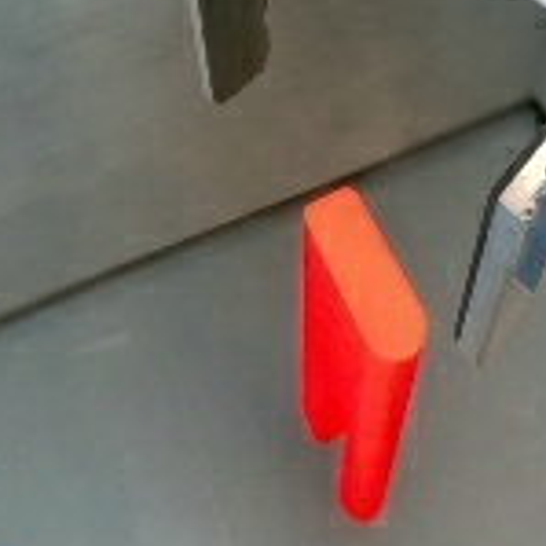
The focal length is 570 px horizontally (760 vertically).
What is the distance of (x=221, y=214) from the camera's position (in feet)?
1.02

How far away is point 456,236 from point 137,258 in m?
0.17

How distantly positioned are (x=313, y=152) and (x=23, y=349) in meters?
0.17

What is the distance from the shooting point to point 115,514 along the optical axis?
0.810ft

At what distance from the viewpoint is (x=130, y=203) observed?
29.7 centimetres

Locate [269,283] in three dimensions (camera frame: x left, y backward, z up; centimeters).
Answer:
(0.1, -30.1, -0.4)

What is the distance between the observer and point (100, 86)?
0.29 m

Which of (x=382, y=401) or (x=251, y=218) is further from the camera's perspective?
(x=251, y=218)

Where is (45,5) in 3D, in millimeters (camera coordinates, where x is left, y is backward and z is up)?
(105, -277, 94)

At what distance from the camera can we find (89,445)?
10.35 inches

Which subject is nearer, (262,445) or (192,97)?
(262,445)

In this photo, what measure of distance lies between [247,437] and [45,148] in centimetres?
14.2

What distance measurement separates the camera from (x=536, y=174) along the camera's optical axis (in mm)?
112

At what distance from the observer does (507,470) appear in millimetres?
248

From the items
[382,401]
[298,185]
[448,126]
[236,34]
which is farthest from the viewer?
[448,126]

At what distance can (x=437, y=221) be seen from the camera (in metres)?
0.32

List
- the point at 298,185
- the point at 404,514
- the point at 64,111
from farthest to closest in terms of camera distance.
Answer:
1. the point at 298,185
2. the point at 64,111
3. the point at 404,514

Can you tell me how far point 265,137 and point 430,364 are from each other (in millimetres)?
125

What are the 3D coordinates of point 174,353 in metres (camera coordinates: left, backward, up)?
(0.048, -0.284, -0.030)

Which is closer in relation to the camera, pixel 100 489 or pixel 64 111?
pixel 100 489

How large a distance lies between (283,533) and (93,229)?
0.15 m

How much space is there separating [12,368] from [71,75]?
0.358ft

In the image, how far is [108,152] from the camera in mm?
292
